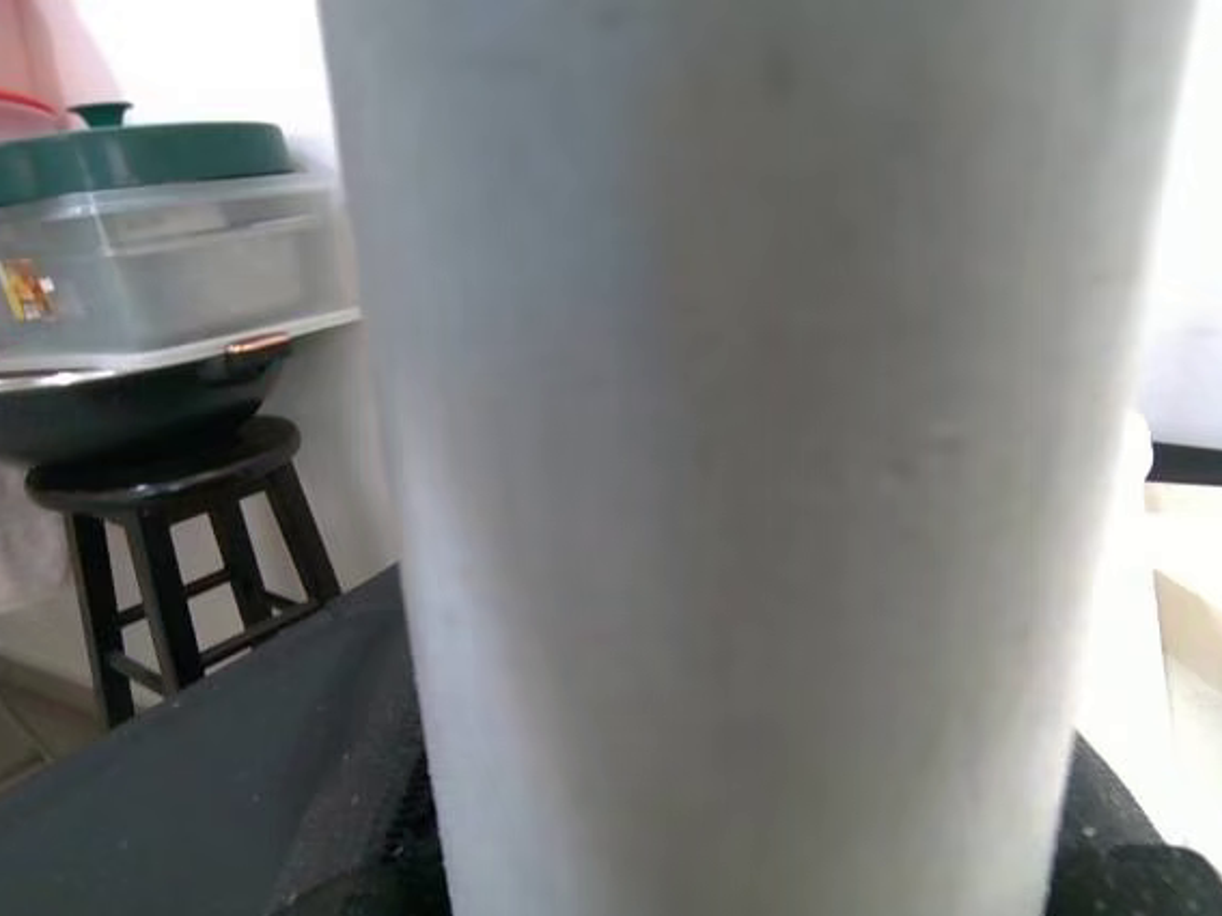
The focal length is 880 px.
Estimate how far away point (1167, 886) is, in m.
0.062
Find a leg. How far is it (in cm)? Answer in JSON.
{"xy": [85, 529], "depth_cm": 97.6}
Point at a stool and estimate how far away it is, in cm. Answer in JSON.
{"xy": [143, 494], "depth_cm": 87.8}
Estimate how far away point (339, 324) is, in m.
0.982
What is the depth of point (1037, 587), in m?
0.052
